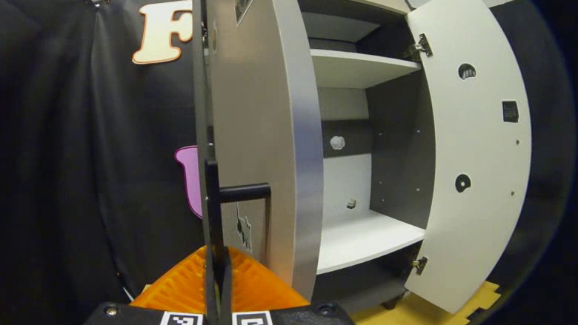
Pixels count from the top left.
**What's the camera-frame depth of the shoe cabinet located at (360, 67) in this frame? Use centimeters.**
20.3

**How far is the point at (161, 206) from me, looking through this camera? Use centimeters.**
30.0

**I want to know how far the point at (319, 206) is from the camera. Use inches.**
3.7

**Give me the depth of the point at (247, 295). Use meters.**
0.087

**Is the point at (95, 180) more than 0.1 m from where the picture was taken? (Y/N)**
Y

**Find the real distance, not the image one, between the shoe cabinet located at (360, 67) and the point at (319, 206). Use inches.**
6.8

